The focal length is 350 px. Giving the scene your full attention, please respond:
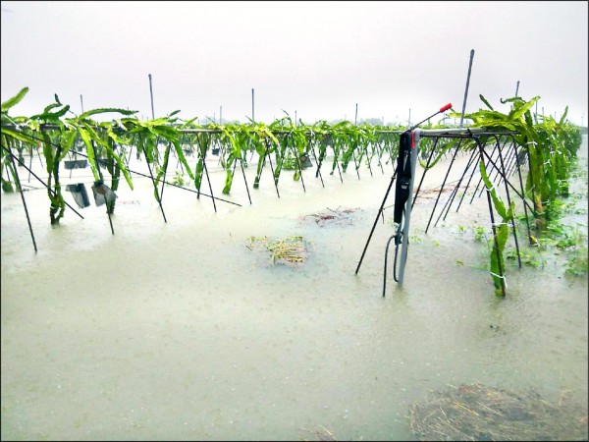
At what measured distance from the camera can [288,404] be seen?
6.93ft

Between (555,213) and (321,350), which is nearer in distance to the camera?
(321,350)

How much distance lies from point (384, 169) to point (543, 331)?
36.7 ft

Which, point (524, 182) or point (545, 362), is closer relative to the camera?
point (545, 362)

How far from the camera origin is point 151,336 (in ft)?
9.05

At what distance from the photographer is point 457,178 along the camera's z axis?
11.7 metres

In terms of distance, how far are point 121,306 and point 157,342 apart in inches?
29.7

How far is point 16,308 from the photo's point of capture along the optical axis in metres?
3.05

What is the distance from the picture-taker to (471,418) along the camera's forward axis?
1992 millimetres

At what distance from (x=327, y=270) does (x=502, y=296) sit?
1.79 meters

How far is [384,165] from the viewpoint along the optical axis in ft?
49.3

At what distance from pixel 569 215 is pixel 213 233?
19.8ft

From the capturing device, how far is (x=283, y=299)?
11.2ft

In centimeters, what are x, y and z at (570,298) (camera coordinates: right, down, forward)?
(262, 73, 331)

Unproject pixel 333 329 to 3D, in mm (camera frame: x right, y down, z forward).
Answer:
(324, 907, 2912)

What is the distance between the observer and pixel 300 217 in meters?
6.27

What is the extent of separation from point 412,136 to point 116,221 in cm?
493

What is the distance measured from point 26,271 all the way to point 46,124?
1.69 metres

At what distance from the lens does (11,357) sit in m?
2.44

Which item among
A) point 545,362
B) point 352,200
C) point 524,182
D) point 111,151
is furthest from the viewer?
point 524,182

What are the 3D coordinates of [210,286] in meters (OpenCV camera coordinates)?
(-0.88, 0.69, 3.67)

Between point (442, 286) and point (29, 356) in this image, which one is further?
point (442, 286)

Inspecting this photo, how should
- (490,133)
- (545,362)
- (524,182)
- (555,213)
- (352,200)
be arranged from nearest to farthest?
(545,362) < (490,133) < (555,213) < (352,200) < (524,182)
